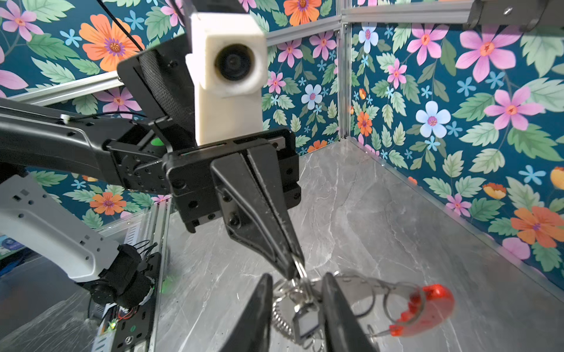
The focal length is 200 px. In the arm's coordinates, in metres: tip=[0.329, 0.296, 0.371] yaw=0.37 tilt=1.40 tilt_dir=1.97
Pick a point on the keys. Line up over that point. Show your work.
Keys: pixel (305, 327)
Going straight down, the gripper lands: below the image
Gap right in the image ≈ 0.007 m
Gap up in the image ≈ -0.022 m (measured in the arm's xy plane; from this camera angle, the point appears above the landing spot)
Image right, in the arm's axes = (cos(yaw), sin(yaw)) = (cos(0.37), sin(0.37)) = (0.932, 0.362)
Image up, in the arm's axes = (-sin(yaw), cos(yaw)) = (-0.362, 0.932)
Move = gap right * image right + gap up * image up = 0.007 * (0.932, 0.362) + (-0.022) * (-0.362, 0.932) = (0.014, -0.018) m
Target = tip + move = (0.329, 0.296) + (0.014, -0.018) = (0.343, 0.278) m
Distance to move = sqrt(0.014^2 + (-0.018)^2) = 0.023 m
Already lined up (within 0.02 m)? 0.023 >= 0.02, so no
